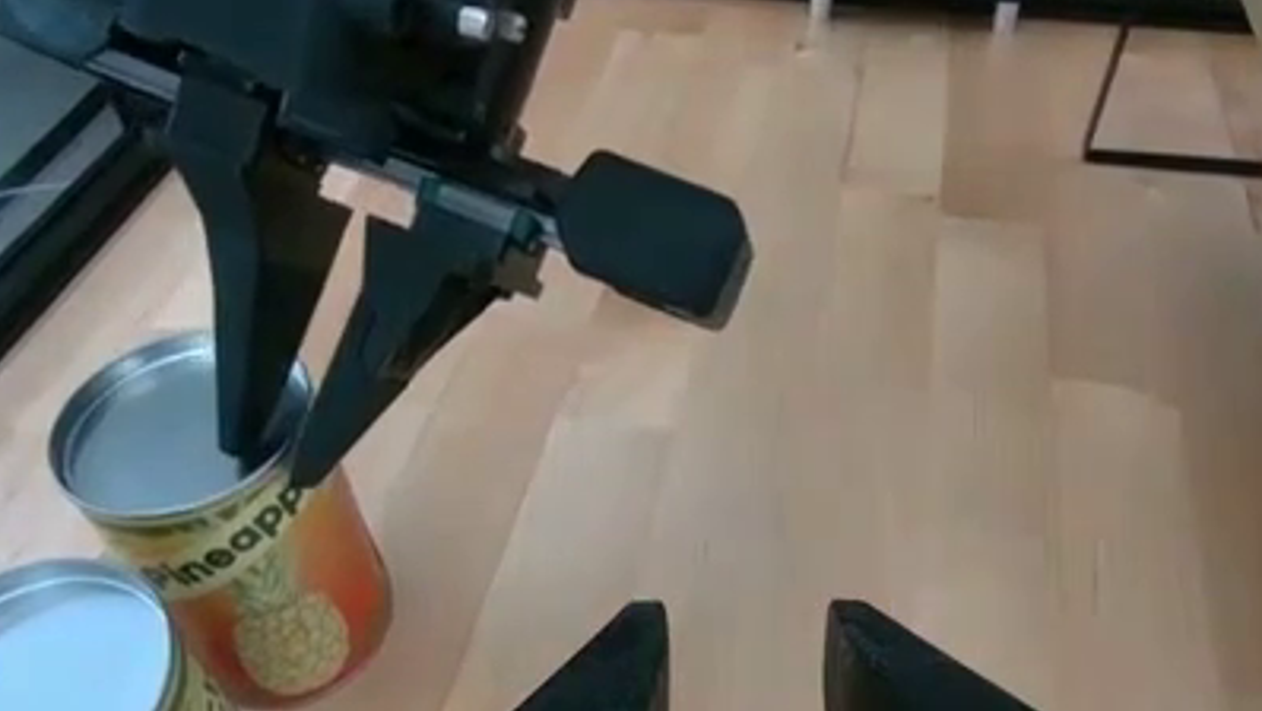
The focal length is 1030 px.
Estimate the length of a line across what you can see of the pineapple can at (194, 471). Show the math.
True size ≈ 11.4 cm
Edge pixels: (109, 363), (349, 670)
Apparent size = √((349 - 109)² + (670 - 363)²) = 390 px
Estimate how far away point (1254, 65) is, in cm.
55.9
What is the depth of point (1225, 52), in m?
0.567
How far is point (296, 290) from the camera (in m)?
0.256
